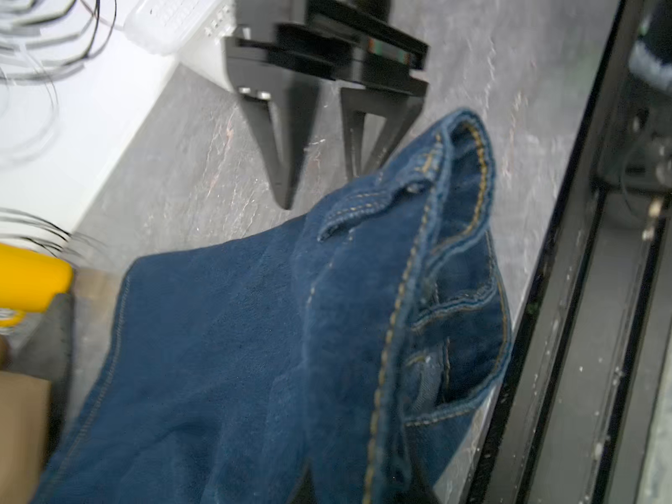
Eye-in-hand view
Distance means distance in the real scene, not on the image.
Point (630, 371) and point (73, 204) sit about 0.797 m from each other.
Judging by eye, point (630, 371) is 0.135 m from the camera.
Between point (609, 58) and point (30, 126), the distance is 0.780 m.
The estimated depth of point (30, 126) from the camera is 0.513 m.
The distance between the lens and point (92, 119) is 0.562 m.
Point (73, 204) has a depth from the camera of 0.577 m.
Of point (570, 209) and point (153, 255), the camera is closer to point (570, 209).
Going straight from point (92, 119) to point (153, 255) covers 0.370 m.
